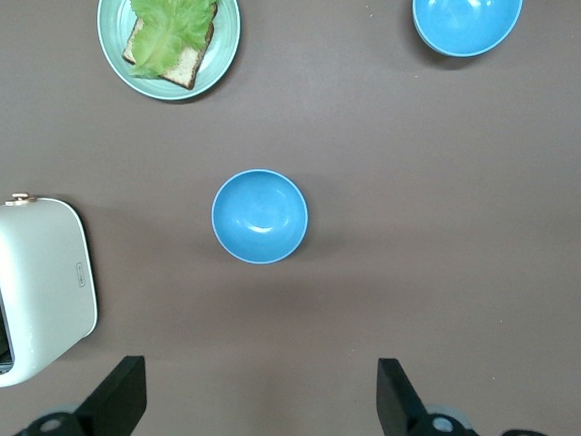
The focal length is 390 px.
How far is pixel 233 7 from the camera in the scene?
53.5 cm

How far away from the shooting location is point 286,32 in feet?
1.815

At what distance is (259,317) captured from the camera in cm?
63.5

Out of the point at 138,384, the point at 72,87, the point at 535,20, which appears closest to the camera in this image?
the point at 138,384

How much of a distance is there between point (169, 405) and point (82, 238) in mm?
320

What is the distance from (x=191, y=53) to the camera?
0.549m

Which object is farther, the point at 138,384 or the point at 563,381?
the point at 563,381

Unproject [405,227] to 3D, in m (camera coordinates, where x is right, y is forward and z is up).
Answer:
(0.173, 0.595, -0.015)

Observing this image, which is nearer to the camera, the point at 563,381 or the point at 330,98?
the point at 330,98

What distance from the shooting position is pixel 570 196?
574 mm

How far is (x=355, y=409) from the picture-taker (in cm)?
65.6

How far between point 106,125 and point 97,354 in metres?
0.383

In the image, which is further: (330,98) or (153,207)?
(153,207)

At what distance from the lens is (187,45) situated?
545mm

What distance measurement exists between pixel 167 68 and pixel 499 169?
1.637 feet

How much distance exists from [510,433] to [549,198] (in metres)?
0.581

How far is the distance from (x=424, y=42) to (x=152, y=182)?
0.445m

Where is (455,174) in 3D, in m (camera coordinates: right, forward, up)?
(0.243, 0.577, 0.063)

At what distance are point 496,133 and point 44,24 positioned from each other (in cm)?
67.6

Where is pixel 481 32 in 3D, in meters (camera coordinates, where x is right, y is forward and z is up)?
(0.255, 0.522, 0.247)

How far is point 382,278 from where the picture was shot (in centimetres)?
61.1

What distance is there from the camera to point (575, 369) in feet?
2.043

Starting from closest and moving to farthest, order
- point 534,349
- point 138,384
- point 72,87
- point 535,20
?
1. point 138,384
2. point 535,20
3. point 72,87
4. point 534,349
